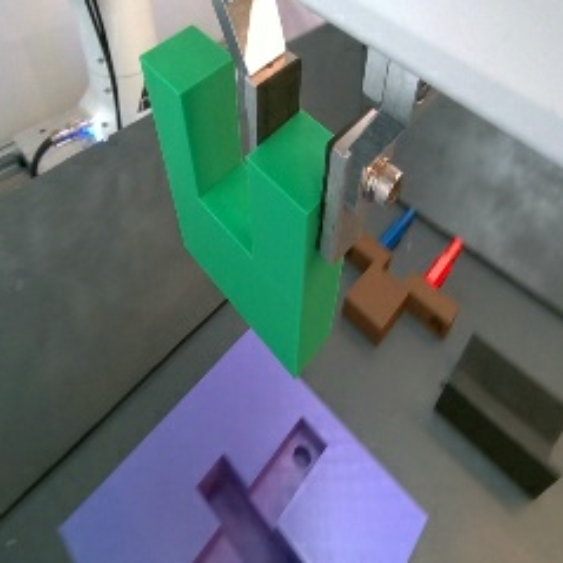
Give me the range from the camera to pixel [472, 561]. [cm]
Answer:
36.2 centimeters.
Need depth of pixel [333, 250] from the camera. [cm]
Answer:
13.2 centimeters.
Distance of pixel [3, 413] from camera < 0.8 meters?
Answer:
Yes.
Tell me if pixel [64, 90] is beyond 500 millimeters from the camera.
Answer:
Yes.
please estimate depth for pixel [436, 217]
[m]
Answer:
0.616 meters.
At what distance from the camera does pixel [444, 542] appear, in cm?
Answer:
37.0 centimeters.
